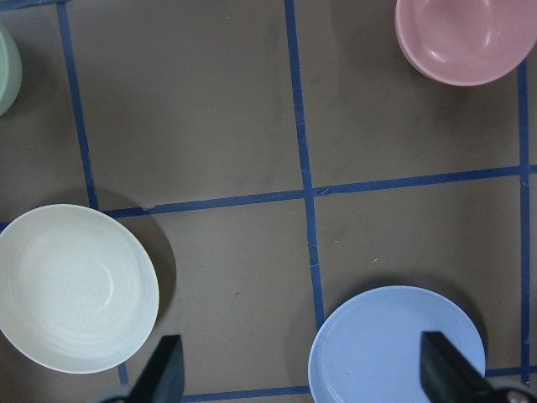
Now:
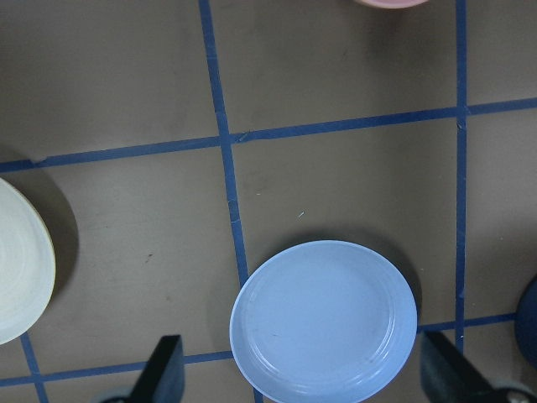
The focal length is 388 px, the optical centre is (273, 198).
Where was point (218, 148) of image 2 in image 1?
[302, 200]
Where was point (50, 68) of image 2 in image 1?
[165, 132]
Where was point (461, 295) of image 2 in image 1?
[526, 341]
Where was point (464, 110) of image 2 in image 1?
[526, 169]
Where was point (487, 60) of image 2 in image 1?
out of view
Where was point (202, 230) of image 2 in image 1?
[284, 272]
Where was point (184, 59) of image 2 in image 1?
[276, 124]
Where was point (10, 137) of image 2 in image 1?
[126, 188]
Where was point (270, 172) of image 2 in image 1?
[347, 222]
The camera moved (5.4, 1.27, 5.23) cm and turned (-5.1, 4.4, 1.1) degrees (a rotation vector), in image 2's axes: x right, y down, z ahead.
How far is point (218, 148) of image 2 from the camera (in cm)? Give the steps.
In image 1: (302, 200)
Lens distortion: small
With the camera's turn undone = (302, 200) rotated by (5.1, -4.4, -1.1) degrees = (272, 165)
Shift in x = 272 − 218 = 54 px
Pixels from centre = 272 − 273 = -1 px
Depth = (focal length × move right − pixels from centre × move ahead) ÷ shift = (388 × 5.4 − (-1) × 5.23) ÷ 54 = (2095.2 − (-5.23)) ÷ 54 = 2100.43 ÷ 54 = 38.9 cm
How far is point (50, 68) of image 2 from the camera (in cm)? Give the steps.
In image 1: (165, 132)
Lens distortion: small
With the camera's turn undone = (165, 132) rotated by (5.1, -4.4, -1.1) degrees = (128, 96)
Shift in x = 128 − 50 = 78 px
Pixels from centre = 128 − 273 = -145 px
Depth = (focal length × move right − pixels from centre × move ahead) ÷ shift = (388 × 5.4 − (-145) × 5.23) ÷ 78 = (2095.2 − (-758.35)) ÷ 78 = 2853.55 ÷ 78 = 36.6 cm
